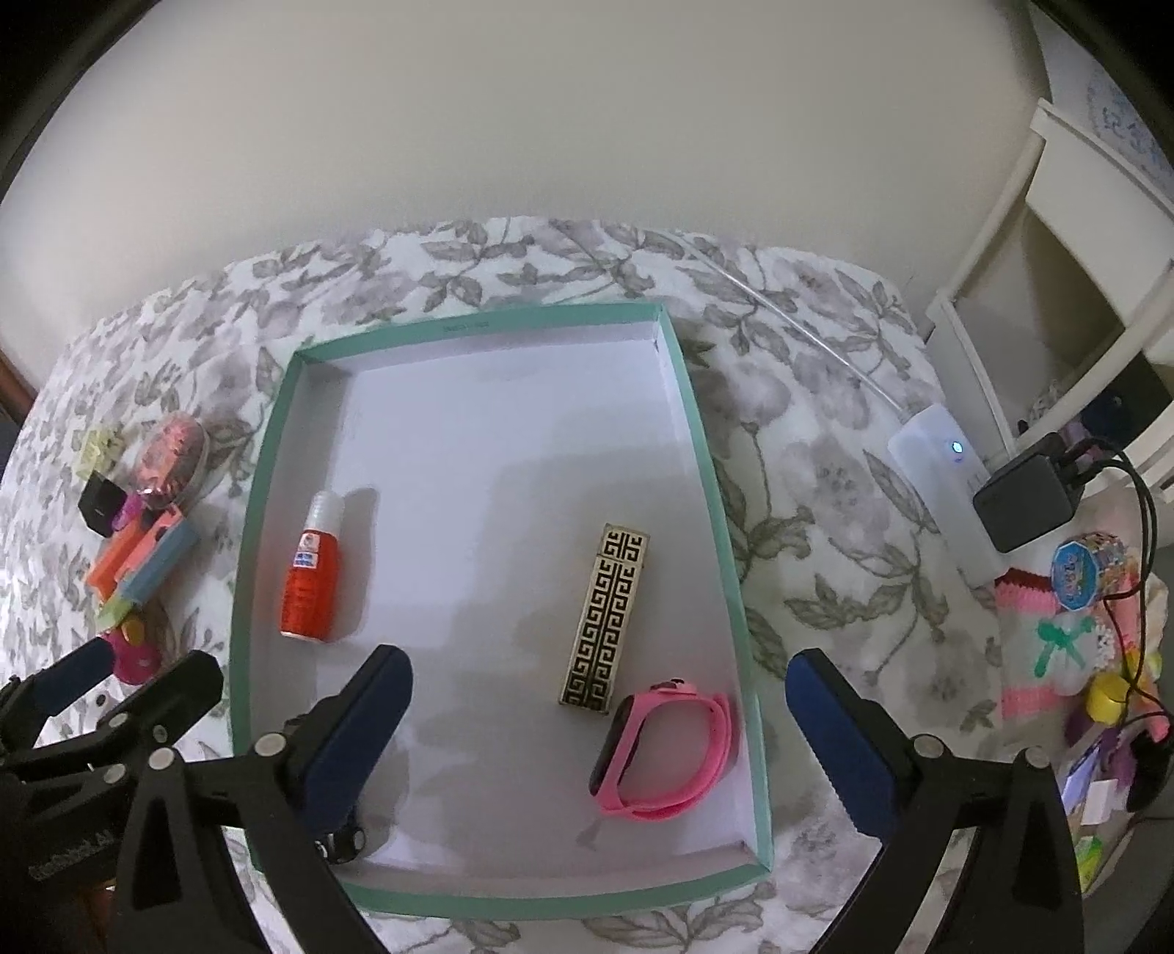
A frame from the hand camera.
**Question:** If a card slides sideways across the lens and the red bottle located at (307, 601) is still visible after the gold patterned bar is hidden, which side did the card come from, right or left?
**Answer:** right

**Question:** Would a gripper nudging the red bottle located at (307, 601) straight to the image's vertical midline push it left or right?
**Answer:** right

